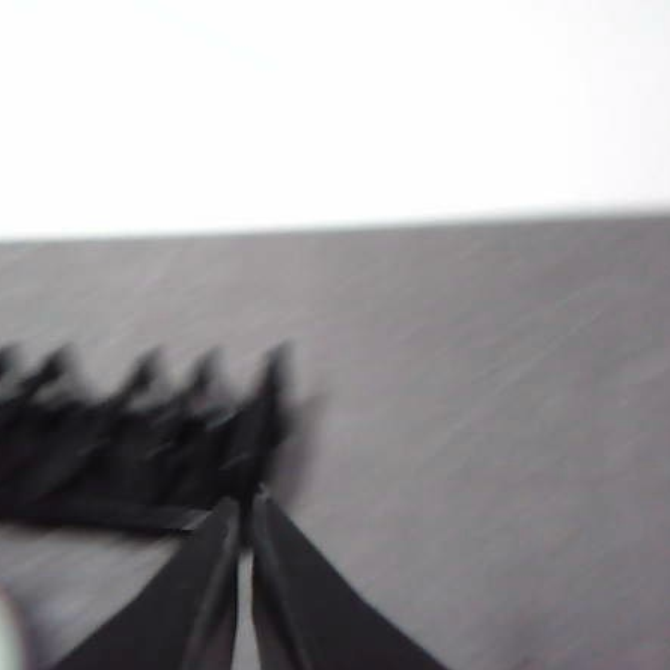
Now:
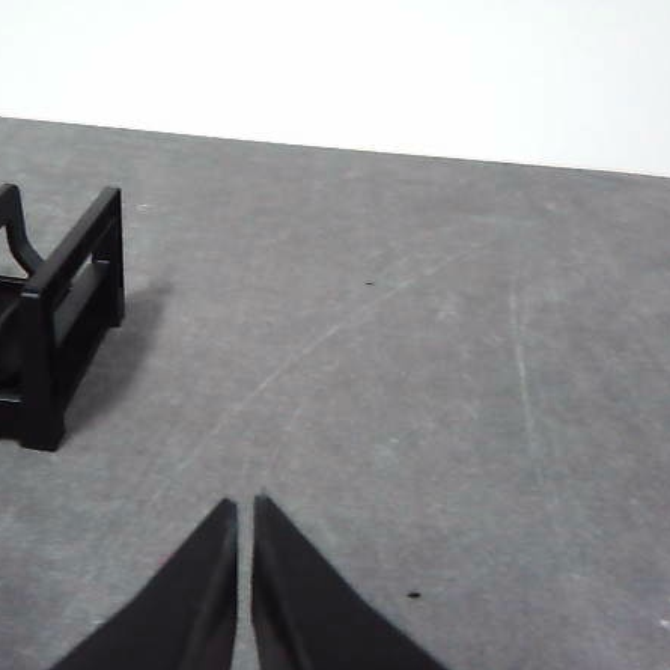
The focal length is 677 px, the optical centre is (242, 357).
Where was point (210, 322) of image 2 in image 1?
[358, 427]
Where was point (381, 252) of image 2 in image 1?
[500, 338]
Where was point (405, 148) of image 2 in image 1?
[522, 214]
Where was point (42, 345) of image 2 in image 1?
[247, 486]
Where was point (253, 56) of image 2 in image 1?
[374, 158]
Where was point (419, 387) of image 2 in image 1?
[532, 478]
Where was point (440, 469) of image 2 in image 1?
[548, 553]
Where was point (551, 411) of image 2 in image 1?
[647, 494]
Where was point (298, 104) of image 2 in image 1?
[418, 190]
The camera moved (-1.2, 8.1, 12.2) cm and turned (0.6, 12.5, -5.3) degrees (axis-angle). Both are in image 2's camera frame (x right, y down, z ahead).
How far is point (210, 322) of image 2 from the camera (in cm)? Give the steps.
Match in image 1: (358, 427)
Lens distortion: small
Without the rotation = (358, 427) rotated by (-0.6, -12.5, 5.3) degrees = (202, 437)
Parallax in y = 437 - 322 = 115 px
Pixels from centre = 437 - 357 = 80 px
Depth = (focal length × move down - pixels from centre × move ahead) / parallax = (677 × 8.1 - 80 × 12.2) / 115 = (5483.7 - 976) / 115 = 4507.7 / 115 = 39.2 cm
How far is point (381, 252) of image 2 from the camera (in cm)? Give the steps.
Match in image 1: (500, 338)
Lens distortion: small
Without the rotation = (500, 338) rotated by (-0.6, -12.5, 5.3) degrees = (342, 362)
Parallax in y = 362 - 252 = 110 px
Pixels from centre = 362 - 357 = 5 px
Depth = (focal length × move down - pixels from centre × move ahead) / parallax = (677 × 8.1 - 5 × 12.2) / 110 = (5483.7 - 61) / 110 = 5422.7 / 110 = 49.3 cm
